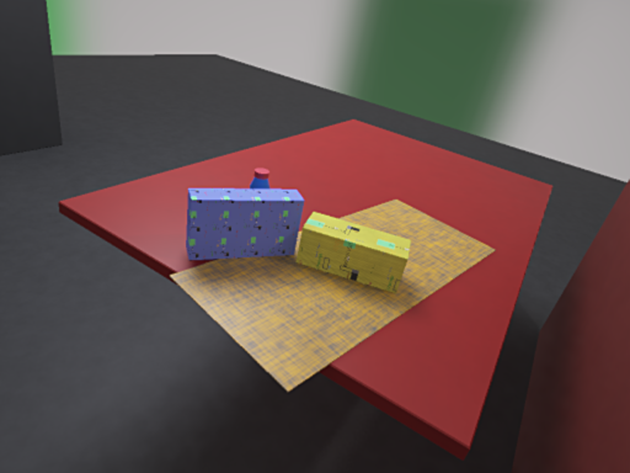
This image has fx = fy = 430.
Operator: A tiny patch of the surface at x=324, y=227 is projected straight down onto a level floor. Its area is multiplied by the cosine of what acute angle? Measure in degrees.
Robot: 2
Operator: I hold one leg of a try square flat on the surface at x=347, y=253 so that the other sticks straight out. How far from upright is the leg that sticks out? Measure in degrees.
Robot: 90
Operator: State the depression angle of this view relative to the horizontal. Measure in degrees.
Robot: 29
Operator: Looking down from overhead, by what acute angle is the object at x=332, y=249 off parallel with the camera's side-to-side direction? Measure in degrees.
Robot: 16
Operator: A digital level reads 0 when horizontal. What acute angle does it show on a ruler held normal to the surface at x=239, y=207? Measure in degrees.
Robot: 0
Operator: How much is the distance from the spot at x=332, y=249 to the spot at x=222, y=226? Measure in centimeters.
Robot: 20.5
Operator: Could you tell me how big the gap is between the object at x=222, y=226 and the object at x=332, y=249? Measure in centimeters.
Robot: 1.1
